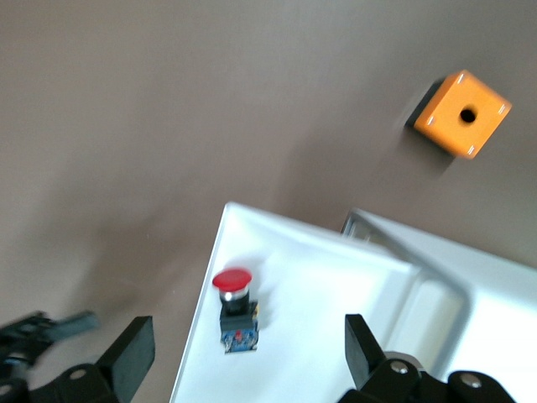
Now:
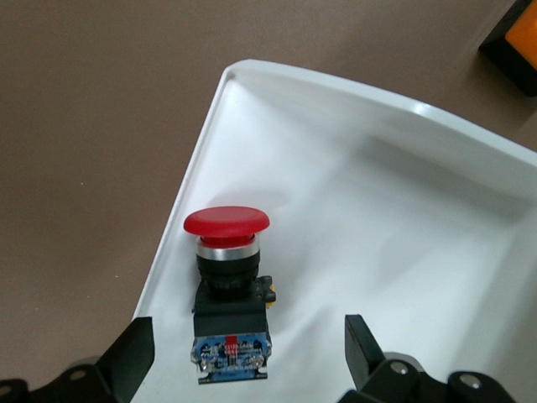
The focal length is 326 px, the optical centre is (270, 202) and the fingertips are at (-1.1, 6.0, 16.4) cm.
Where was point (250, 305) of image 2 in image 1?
[246, 316]
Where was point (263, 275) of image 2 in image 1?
[252, 300]
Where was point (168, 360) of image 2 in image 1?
[210, 343]
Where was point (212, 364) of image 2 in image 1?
[230, 344]
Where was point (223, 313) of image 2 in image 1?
[234, 322]
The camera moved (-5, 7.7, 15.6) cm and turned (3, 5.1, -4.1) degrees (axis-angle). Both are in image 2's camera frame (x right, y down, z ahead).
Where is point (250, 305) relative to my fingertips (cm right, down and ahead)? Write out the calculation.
In image 1: (246, 316)
Lens distortion: small
Corrected for the turn = (246, 316) rotated by (-3, -5.1, 4.1) degrees = (207, 334)
Shift in x = 207 - 250 = -43 px
Pixels from centre = 207 - 270 = -63 px
Depth = (focal length * move right - pixels from centre * move ahead) / shift = (326 * (-5) - (-63) * 15.6) / (-43) = (-1630 - (-982.8)) / (-43) = -647.2 / (-43) = 15.1 cm
Right of the camera = (x - centre x) * depth / focal length = (250 - 270) * 15.1 / 326 = -0.9 cm
Down from the camera = (y - centre y) * depth / focal length = (305 - 202) * 15.1 / 326 = 4.8 cm
Offset = (right, down, depth) - fingertips = (-0.9, 4.8, 15.1) - (-1.1, 6.0, 16.4) = (0.2, -1.2, -1.3) cm
Between the fingers? maybe
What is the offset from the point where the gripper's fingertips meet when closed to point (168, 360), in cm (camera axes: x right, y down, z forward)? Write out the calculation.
In image 1: (210, 343)
Lens distortion: small
Corrected for the turn = (210, 343) rotated by (-3, -5.1, 4.1) degrees = (166, 361)
Shift in x = 166 - 168 = -2 px, too small to triangulate
Depth by eye ≈ 17.9 cm
Right of the camera ≈ -5.7 cm
Down from the camera ≈ 8.8 cm
Offset = (right, down, depth) - fingertips = (-5.7, 8.8, 17.9) - (-1.1, 6.0, 16.4) = (-4.6, 2.8, 1.5) cm
Between the fingers? no
